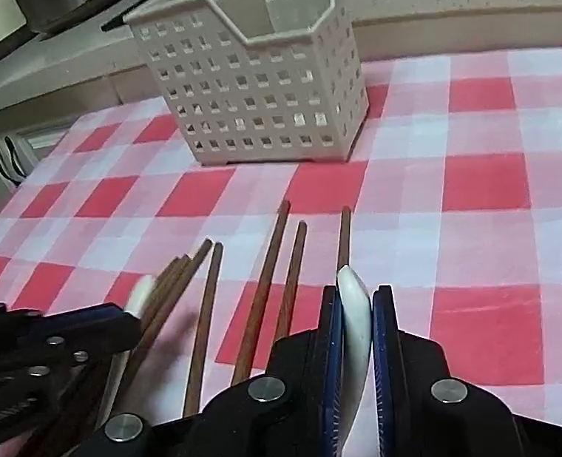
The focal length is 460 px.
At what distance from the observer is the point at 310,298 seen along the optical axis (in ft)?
0.835

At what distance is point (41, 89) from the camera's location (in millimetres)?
605

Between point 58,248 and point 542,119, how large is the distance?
0.422m

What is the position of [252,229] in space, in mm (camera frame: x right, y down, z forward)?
(-20, 1, 313)

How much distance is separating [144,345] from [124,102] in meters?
0.440

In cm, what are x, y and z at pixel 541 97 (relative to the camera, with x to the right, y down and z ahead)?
(20.9, -10.6, 31.6)

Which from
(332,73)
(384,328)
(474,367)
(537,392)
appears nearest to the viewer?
(384,328)

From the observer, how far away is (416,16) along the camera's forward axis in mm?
382

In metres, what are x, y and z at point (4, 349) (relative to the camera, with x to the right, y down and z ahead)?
(-0.141, 0.062, 0.193)

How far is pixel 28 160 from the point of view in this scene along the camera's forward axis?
2.612 ft

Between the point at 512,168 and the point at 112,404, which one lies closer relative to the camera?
the point at 112,404

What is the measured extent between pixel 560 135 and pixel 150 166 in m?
0.363

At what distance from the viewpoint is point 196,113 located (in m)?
0.353

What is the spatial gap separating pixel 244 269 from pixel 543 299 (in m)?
0.177

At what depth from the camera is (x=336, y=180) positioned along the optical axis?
0.323m

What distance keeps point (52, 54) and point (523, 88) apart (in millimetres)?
676

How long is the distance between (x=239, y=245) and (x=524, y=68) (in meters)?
0.295

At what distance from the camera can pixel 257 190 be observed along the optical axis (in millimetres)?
345

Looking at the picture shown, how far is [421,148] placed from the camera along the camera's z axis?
318 millimetres

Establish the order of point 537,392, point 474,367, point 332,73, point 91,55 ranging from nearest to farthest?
1. point 537,392
2. point 474,367
3. point 332,73
4. point 91,55

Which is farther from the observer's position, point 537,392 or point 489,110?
point 489,110

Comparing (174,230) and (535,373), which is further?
(174,230)

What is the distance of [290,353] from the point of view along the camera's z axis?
0.325ft
